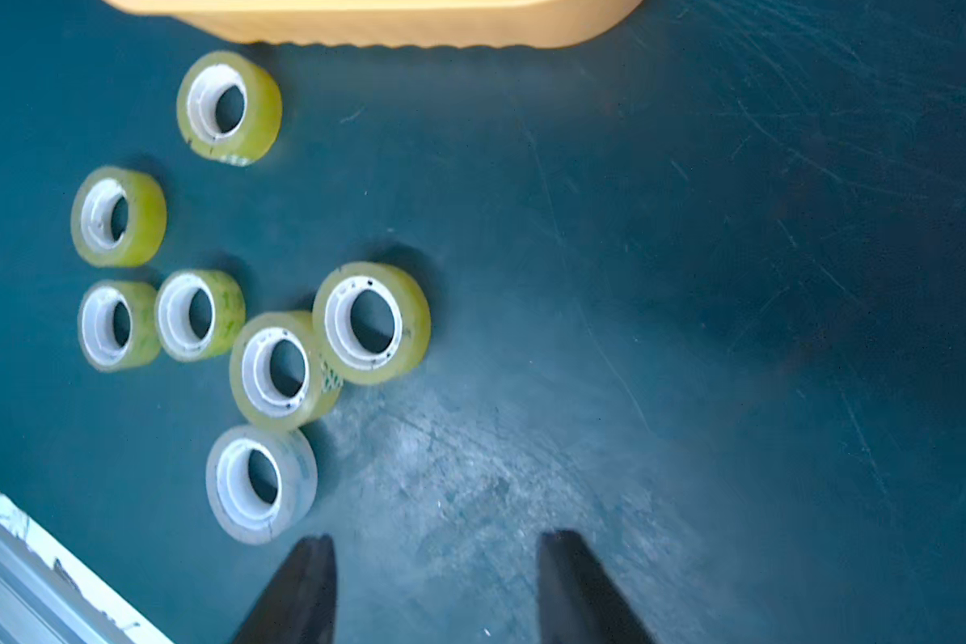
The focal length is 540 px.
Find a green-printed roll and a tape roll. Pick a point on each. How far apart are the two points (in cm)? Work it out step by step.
Green-printed roll: pixel (276, 409), depth ≈ 23.7 cm
Tape roll: pixel (109, 247), depth ≈ 28.2 cm
Gap in the image plane ≈ 12.0 cm
Depth gap = 28.2 - 23.7 = 4.5 cm
Distance = sqrt(gap in the image plane^2 + depth gap^2) = sqrt(12.0^2 + 4.5^2) = 12.8 cm
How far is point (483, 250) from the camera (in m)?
0.22
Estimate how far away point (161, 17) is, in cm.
29.4
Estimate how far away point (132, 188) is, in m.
0.27
